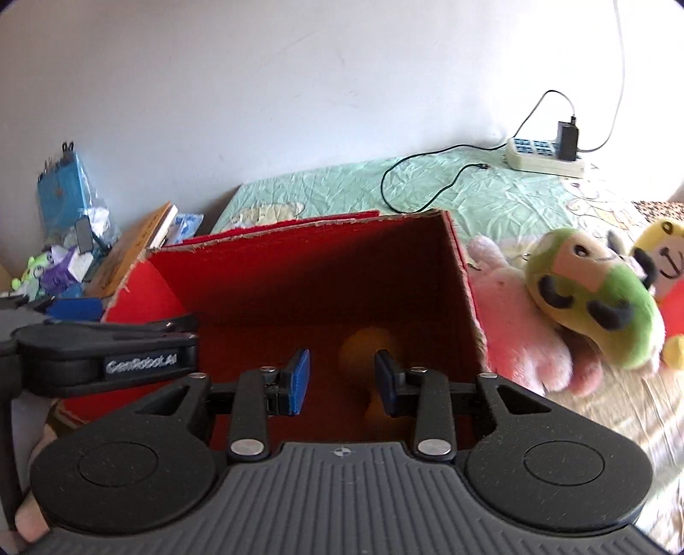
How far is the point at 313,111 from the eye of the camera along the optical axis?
560 mm

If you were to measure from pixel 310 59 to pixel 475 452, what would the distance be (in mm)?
624

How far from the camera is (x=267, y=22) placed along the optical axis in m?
0.43

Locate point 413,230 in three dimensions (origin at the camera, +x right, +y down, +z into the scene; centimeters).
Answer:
(5.4, -3.8, 24.7)

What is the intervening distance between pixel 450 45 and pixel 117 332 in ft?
2.09

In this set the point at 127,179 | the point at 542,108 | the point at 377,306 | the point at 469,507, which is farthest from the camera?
the point at 127,179

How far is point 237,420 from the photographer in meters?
0.07

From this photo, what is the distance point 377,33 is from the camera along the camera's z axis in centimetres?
44.7

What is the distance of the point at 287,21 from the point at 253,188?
354 millimetres

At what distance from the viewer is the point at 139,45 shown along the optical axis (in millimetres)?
426

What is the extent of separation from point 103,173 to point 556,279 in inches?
36.93

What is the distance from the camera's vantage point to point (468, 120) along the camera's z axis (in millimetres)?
554

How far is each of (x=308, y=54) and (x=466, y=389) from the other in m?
0.60

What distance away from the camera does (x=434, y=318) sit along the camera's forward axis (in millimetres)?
316

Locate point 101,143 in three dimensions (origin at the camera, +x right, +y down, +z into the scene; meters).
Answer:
(-0.606, -0.336, 0.570)

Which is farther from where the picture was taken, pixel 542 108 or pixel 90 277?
pixel 90 277

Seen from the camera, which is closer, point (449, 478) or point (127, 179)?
point (449, 478)

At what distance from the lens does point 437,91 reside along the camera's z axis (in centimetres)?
51.8

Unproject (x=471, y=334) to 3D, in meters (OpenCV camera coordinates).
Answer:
(0.068, 0.030, 0.159)

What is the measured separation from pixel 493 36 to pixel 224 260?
0.60 metres

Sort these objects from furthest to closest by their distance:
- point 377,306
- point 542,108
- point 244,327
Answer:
point 542,108
point 244,327
point 377,306

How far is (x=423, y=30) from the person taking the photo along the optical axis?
436 millimetres

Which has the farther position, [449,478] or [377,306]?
[377,306]
